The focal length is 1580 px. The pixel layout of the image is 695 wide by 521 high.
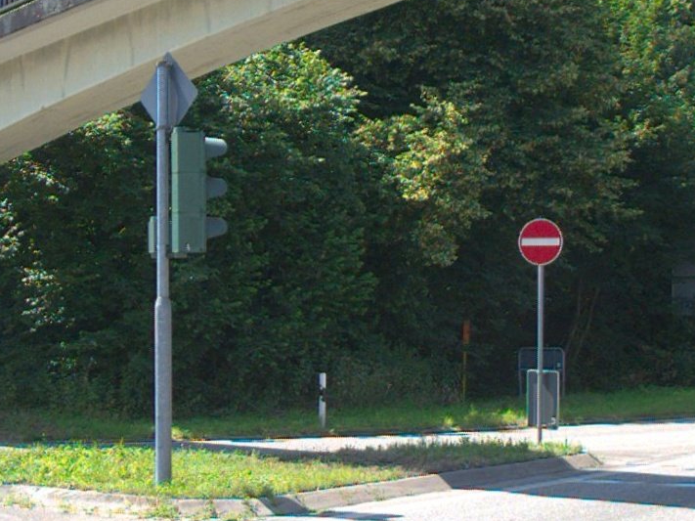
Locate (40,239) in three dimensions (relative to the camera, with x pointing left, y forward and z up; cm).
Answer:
(609, 3105, 40)

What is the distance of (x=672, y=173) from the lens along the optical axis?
44.7 meters

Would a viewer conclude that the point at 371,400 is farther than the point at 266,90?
Yes

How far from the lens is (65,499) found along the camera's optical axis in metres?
15.1

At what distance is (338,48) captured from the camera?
3648 centimetres

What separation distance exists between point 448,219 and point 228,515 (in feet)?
64.0

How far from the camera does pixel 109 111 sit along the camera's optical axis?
2436 cm

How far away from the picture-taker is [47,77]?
78.2 feet

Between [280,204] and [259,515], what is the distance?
20569mm

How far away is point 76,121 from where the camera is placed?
2481cm

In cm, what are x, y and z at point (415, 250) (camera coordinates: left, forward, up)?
(-142, 3369, 19)

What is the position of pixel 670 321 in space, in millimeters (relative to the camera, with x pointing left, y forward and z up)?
(-9397, 47401, -1701)

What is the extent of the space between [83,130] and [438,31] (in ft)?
36.2

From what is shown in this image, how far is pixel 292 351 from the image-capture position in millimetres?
31481

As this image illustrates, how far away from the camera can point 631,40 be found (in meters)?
43.9

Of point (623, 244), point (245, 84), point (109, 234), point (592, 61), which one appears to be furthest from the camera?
point (623, 244)

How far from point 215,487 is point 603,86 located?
25337 millimetres

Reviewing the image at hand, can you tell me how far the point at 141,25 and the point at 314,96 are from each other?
30.9 ft

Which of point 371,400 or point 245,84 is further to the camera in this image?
point 371,400

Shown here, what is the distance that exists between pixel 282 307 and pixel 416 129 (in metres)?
5.06

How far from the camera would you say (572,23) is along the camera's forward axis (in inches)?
1524

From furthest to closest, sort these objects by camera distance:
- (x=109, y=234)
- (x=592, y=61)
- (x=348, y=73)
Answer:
(x=592, y=61) > (x=348, y=73) > (x=109, y=234)

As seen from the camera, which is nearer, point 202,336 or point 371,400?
point 202,336
